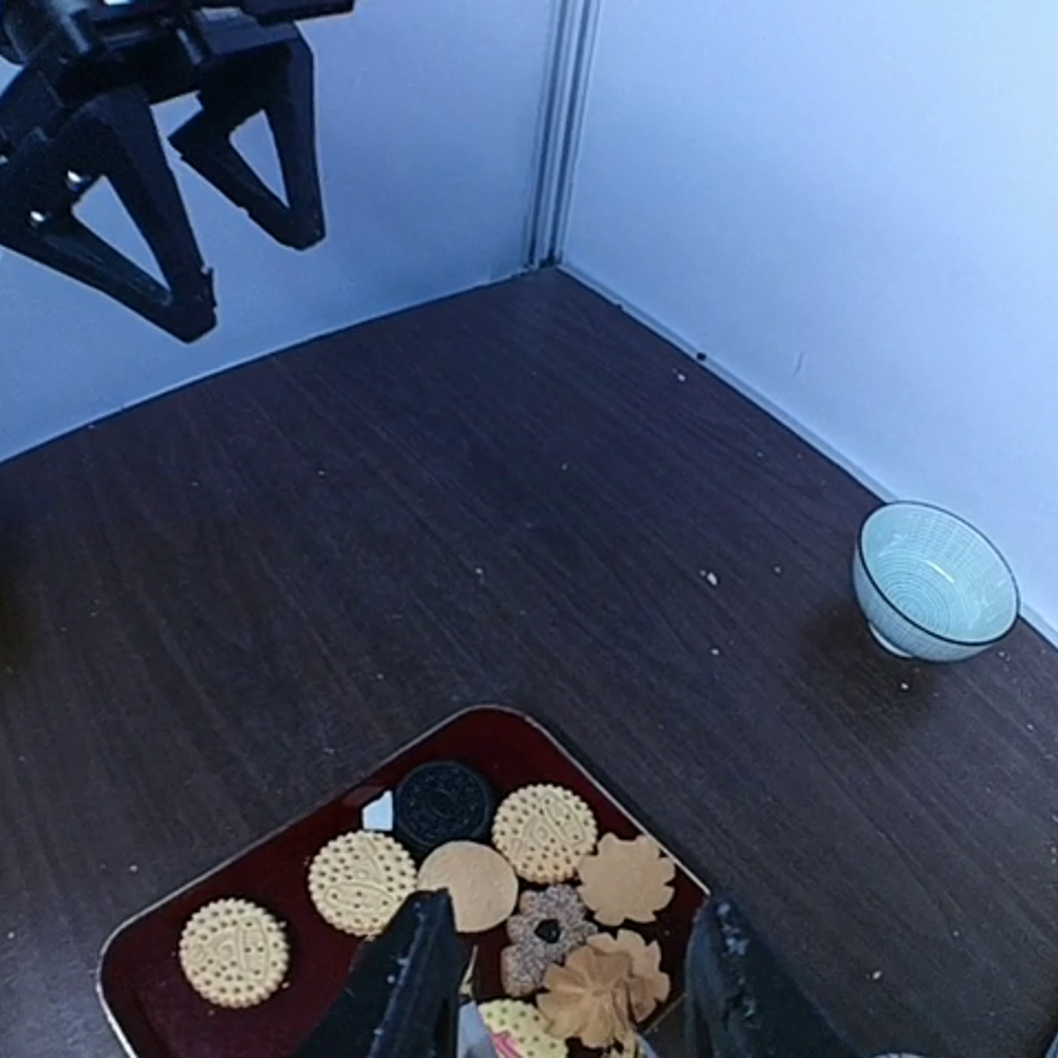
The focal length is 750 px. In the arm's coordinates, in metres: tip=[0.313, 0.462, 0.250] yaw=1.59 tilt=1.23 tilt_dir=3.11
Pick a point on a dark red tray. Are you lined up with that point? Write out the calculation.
Dark red tray: pixel (159, 1019)
Spot straight below the gripper: below the image
Offset right in the image ≈ -0.144 m
Offset up in the image ≈ -0.002 m
Image right, in the arm's axes = (cos(yaw), sin(yaw)) = (cos(1.59), sin(1.59)) = (-0.019, 1.000)
Image up, in the arm's axes = (-sin(yaw), cos(yaw)) = (-1.000, -0.019)
Move = offset right × image right + offset up × image up = -0.144 × (-0.019, 1.000) + (-0.002) × (-1.000, -0.019) = (0.005, -0.144) m
Target = tip + move = (0.313, 0.462) + (0.005, -0.144) = (0.318, 0.318) m
Distance to move = √(0.005² + (-0.144)²) = 0.144 m
Lined up (within 0.02 m)? 0.144 ≥ 0.02, so no
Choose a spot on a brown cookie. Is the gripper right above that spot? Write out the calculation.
Brown cookie: pixel (472, 871)
Spot straight below the gripper: below the image
Offset right in the image ≈ -0.013 m
Offset up in the image ≈ 0.083 m
Image right, in the arm's axes = (cos(yaw), sin(yaw)) = (cos(1.59), sin(1.59)) = (-0.019, 1.000)
Image up, in the arm's axes = (-sin(yaw), cos(yaw)) = (-1.000, -0.019)
Move = offset right × image right + offset up × image up = -0.013 × (-0.019, 1.000) + 0.083 × (-1.000, -0.019) = (-0.083, -0.015) m
Target = tip + move = (0.313, 0.462) + (-0.083, -0.015) = (0.230, 0.447) m
Distance to move = √((-0.083)² + (-0.015)²) = 0.084 m
Lined up (within 0.02 m)? 0.084 ≥ 0.02, so no
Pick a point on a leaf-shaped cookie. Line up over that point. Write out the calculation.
Leaf-shaped cookie: pixel (624, 876)
Spot straight below the gripper: below the image
Offset right in the image ≈ 0.053 m
Offset up in the image ≈ 0.083 m
Image right, in the arm's axes = (cos(yaw), sin(yaw)) = (cos(1.59), sin(1.59)) = (-0.019, 1.000)
Image up, in the arm's axes = (-sin(yaw), cos(yaw)) = (-1.000, -0.019)
Move = offset right × image right + offset up × image up = 0.053 × (-0.019, 1.000) + 0.083 × (-1.000, -0.019) = (-0.084, 0.051) m
Target = tip + move = (0.313, 0.462) + (-0.084, 0.051) = (0.229, 0.513) m
Distance to move = √((-0.084)² + 0.051²) = 0.098 m
Lined up to begin with (within 0.02 m)? 0.098 ≥ 0.02, so no
